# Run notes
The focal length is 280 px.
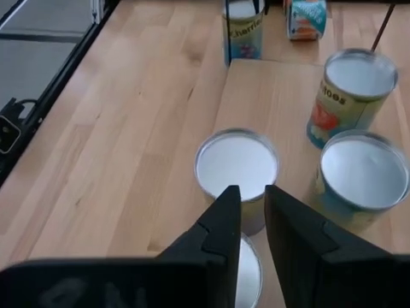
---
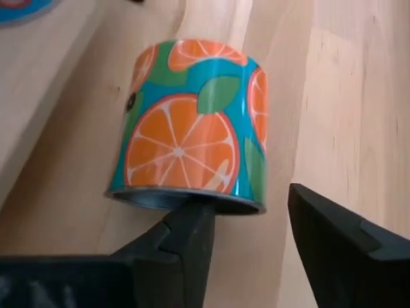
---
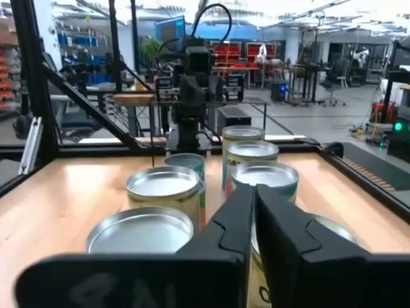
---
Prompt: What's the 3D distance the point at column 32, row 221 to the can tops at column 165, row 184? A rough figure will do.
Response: 32 centimetres

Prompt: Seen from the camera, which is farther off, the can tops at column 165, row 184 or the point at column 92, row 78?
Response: the point at column 92, row 78

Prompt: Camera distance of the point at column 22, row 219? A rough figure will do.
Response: 47 centimetres

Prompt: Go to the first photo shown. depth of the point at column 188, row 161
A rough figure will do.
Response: 39 centimetres

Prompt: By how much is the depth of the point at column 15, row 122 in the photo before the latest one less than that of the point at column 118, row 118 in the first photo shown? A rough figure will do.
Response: 35 centimetres

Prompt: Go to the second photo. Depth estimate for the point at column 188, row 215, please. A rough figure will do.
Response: 8 centimetres

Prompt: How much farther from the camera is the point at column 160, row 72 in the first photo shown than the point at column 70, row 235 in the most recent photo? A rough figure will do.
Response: 8 centimetres

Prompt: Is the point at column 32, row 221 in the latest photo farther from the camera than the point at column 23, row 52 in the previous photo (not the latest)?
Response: yes

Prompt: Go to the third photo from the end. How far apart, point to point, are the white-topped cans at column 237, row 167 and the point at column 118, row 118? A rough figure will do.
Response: 29 centimetres

